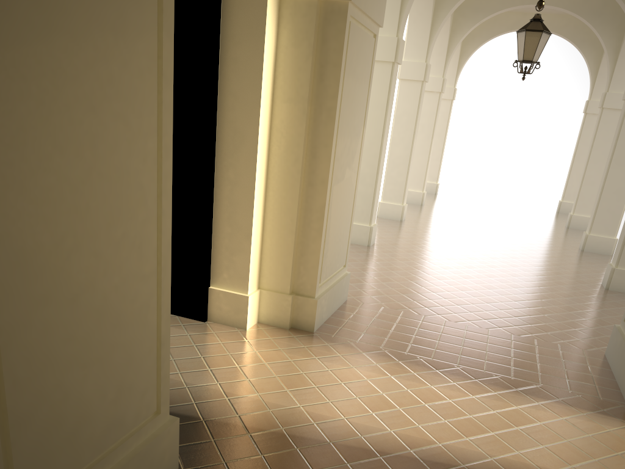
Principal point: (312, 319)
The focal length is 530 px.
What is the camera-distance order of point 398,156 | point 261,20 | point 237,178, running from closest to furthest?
point 261,20
point 237,178
point 398,156

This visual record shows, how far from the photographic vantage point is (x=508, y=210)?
1928 centimetres

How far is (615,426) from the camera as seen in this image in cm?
516

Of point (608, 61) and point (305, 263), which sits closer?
point (305, 263)

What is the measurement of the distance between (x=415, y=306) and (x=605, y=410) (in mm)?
3070

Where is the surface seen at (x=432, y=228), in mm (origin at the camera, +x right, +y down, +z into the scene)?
(3189, -2422, 14213)

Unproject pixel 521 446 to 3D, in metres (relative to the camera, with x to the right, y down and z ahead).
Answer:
(1.82, 1.10, 4.65)

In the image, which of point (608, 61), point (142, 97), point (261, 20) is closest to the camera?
point (142, 97)

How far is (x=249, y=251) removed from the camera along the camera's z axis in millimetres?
6120

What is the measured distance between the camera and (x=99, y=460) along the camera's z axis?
10.0ft

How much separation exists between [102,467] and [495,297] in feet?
23.8

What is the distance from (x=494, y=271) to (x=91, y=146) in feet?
30.4

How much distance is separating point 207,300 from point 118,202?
3.74m

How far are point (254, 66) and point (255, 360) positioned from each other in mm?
3025

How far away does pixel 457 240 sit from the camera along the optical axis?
13084 millimetres

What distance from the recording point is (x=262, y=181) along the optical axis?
19.7ft

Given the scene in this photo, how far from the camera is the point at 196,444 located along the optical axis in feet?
13.7

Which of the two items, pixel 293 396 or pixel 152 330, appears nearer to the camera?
pixel 152 330

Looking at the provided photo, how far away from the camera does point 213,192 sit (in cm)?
602

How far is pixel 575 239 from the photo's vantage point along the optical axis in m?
15.0

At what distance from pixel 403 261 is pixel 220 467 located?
290 inches

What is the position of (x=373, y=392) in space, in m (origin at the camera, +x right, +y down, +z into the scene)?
(0.60, 0.72, 5.27)

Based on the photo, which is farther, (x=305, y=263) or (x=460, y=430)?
(x=305, y=263)
